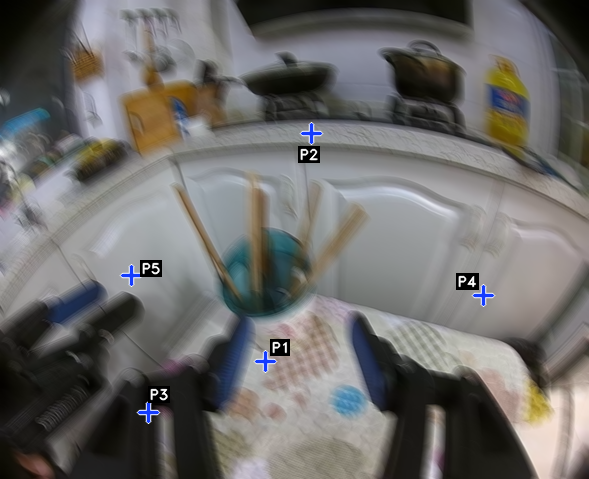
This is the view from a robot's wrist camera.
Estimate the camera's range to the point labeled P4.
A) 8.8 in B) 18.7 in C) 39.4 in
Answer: B)
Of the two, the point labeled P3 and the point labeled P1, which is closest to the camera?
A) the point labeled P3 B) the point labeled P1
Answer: A)
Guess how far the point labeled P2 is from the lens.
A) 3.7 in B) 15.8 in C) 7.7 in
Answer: B)
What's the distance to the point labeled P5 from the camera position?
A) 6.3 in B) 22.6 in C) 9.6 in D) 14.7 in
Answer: B)
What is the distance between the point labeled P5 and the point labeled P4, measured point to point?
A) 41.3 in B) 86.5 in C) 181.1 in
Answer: A)
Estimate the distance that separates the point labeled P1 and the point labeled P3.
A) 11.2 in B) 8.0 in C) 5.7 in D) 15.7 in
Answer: A)
